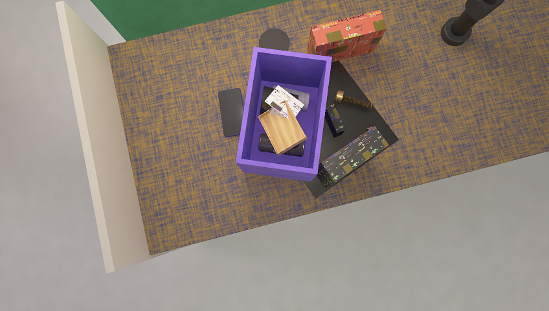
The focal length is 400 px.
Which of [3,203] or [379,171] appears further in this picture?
[3,203]

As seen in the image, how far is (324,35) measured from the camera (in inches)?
42.44

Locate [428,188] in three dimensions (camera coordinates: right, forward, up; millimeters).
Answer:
(740, 1903, -160)

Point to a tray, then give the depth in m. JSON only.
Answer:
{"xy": [282, 130], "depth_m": 1.012}

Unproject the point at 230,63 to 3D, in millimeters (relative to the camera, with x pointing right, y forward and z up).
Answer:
(-138, 1231, 287)

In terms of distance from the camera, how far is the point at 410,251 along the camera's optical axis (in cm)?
186.1

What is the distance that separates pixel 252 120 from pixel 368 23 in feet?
1.361

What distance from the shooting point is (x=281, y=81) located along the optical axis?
1199mm

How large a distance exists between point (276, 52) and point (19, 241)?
1.655 metres

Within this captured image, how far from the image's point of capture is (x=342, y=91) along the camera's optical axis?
1180 millimetres

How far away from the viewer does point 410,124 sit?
1.196 metres

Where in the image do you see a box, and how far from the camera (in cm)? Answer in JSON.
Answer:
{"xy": [334, 120], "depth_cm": 112.7}

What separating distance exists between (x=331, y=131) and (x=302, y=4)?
16.59 inches

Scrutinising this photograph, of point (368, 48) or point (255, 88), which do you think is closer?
point (255, 88)

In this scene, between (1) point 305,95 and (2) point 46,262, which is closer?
(1) point 305,95

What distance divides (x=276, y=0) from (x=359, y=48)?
53.3 centimetres

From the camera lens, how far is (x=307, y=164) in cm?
117.8

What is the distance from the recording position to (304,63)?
1038mm

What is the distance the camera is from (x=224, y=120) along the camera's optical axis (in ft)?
3.925

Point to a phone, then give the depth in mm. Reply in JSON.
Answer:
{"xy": [231, 111], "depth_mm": 1200}
